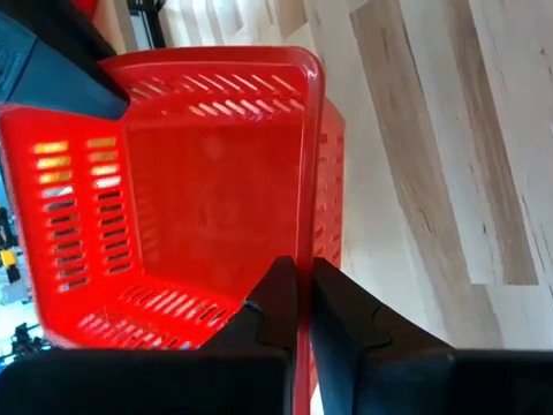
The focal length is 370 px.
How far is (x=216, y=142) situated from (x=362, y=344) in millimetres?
137

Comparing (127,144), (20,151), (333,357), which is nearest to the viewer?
(333,357)

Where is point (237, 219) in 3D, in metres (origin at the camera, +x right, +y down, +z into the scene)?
(-0.019, 0.006, 0.182)

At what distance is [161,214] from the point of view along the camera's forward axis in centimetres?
20.5

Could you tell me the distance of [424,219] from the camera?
0.971 feet

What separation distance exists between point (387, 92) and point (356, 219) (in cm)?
11.6

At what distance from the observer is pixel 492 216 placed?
0.841ft

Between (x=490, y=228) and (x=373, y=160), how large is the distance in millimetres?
105

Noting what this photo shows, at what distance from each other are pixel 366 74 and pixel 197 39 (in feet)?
0.908

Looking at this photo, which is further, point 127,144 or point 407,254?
point 407,254

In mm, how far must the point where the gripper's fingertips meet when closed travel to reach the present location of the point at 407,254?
230

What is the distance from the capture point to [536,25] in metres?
0.215

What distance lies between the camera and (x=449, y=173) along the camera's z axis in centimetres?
27.3

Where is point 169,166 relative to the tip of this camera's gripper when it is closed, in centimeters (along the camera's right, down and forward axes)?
(-6.6, -4.2, 8.8)

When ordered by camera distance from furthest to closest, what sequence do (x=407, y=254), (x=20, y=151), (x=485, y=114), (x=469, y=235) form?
(x=407, y=254)
(x=469, y=235)
(x=485, y=114)
(x=20, y=151)

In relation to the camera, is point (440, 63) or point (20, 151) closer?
point (20, 151)

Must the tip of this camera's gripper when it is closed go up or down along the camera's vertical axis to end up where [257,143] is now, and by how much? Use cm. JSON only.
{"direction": "up", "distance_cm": 4.9}

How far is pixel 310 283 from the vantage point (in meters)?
0.093

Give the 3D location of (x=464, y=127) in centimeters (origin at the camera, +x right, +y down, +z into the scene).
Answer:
(13.0, -5.5, 25.7)

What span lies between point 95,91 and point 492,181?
243 mm

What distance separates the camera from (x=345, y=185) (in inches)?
13.88

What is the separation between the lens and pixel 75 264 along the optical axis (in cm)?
19.5

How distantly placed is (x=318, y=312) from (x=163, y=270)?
0.137m

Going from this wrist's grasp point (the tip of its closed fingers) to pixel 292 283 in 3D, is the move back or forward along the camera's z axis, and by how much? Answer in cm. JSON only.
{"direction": "back", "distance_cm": 2.3}

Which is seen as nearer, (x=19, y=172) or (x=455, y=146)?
(x=19, y=172)

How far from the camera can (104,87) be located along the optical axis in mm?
142

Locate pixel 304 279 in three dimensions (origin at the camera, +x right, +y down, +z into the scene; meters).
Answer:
(0.007, 0.018, 0.093)
